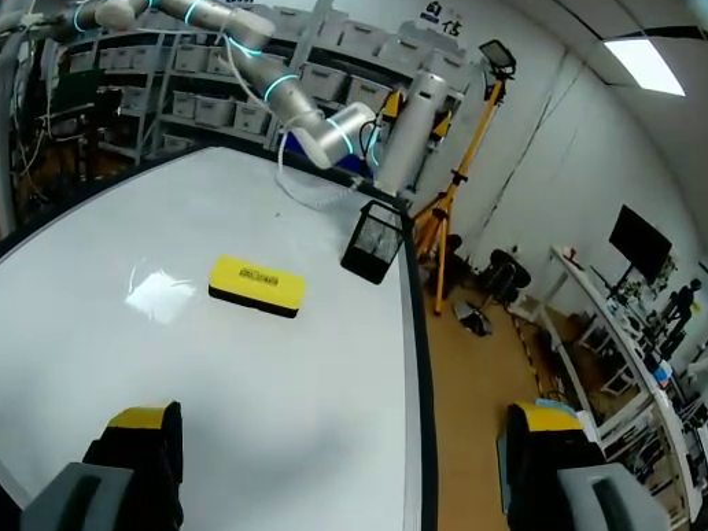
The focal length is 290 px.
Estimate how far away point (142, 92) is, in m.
1.696
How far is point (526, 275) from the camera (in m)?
1.551
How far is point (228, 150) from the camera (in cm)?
74.5
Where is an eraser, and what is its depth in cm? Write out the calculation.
Pixel: (257, 286)
Opposite edges: (250, 306), (261, 268)
Span in the image = sqrt((261 - 250)**2 + (306 - 268)**2) = 40 px
Physical span ~ 4.6 cm
Distance from the camera = focal length * physical span / span in the image = 290 * 4.6 / 40 = 33.4 cm
